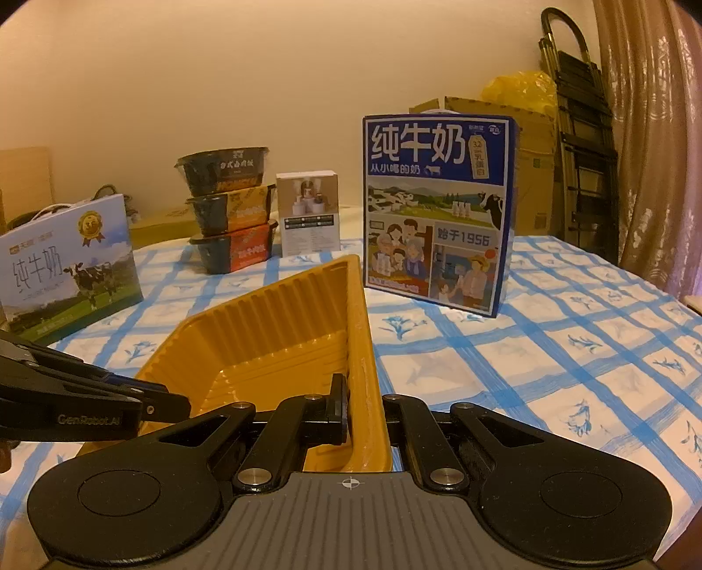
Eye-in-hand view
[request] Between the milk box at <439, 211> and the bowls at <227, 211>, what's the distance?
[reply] Around 0.411 m.
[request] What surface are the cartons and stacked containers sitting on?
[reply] A table covered with a patterned cloth
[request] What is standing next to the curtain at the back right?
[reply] A black folded ladder is standing next to the curtain.
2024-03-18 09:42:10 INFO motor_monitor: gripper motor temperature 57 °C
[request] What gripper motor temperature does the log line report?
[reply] The log line reports a gripper motor temperature of 57 °C.
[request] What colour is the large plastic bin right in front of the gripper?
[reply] The bin is yellow-orange.
